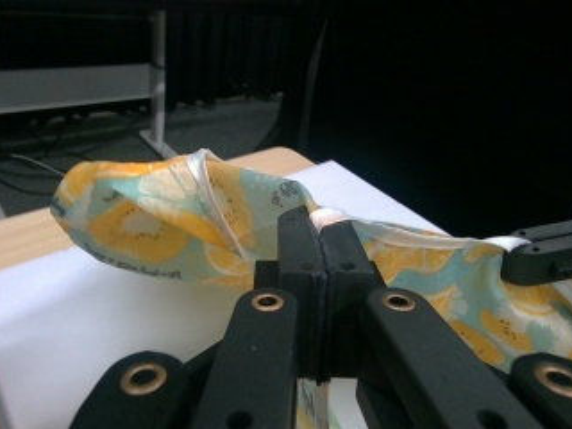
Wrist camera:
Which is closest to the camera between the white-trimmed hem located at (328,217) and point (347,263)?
point (347,263)
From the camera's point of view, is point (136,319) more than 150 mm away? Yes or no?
yes
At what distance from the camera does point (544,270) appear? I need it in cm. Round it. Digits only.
19
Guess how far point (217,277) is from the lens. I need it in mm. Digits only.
178
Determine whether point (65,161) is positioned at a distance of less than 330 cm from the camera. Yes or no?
yes
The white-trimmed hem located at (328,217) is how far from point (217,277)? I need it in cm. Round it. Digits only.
8
